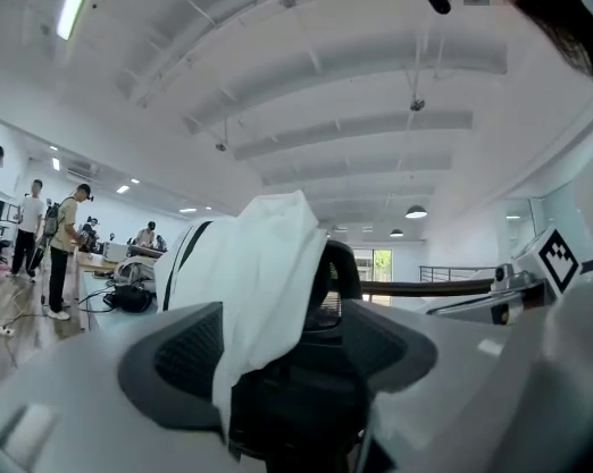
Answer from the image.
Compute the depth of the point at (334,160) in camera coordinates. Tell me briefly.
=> Around 4.04 m.
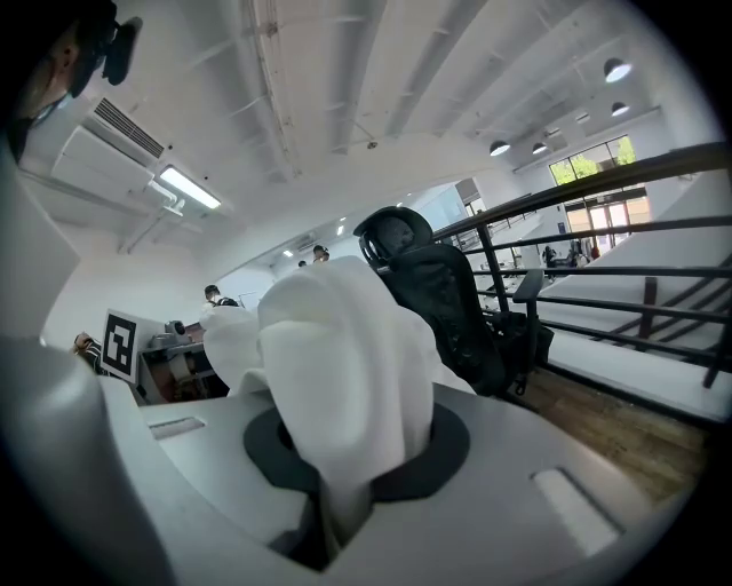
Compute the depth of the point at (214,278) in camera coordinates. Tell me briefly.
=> Around 3.09 m.
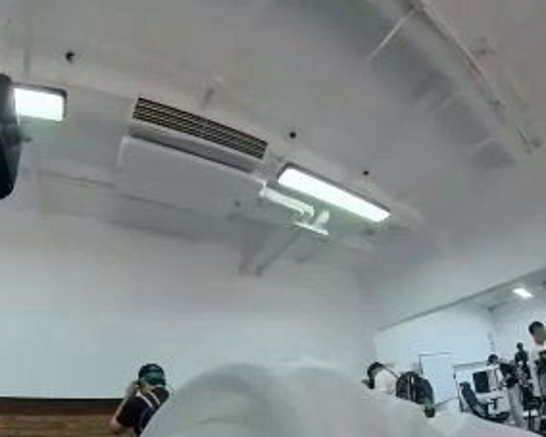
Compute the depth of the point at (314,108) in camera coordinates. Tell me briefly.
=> Around 2.43 m.
